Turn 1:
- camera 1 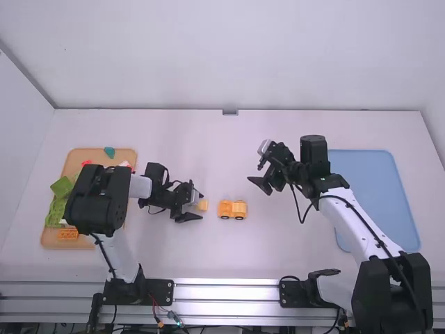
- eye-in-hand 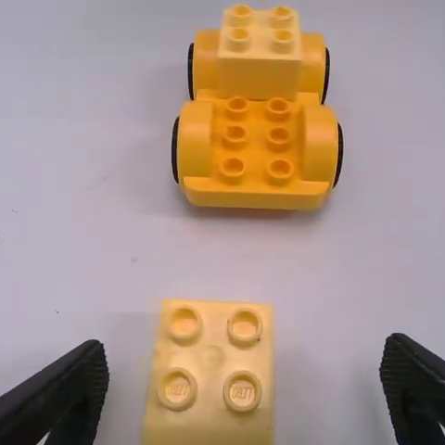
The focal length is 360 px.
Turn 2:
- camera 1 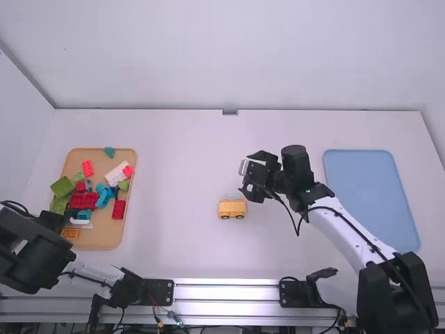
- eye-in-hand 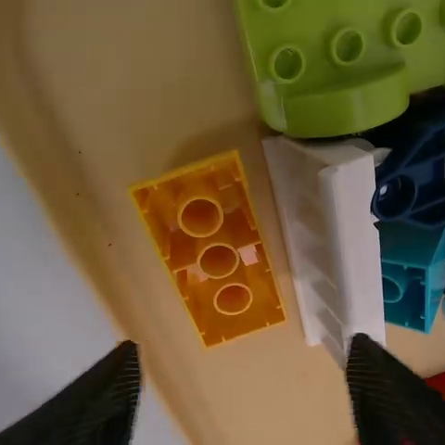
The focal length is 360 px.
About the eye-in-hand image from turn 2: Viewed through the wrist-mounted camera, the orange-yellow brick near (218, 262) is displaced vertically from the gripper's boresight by 0.8 cm up.
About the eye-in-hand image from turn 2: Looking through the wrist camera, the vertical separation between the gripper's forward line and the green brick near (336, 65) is 6.9 cm up.
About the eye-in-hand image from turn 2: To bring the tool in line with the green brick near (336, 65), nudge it right.
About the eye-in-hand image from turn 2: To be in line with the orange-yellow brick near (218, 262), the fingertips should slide 0.9 cm left.
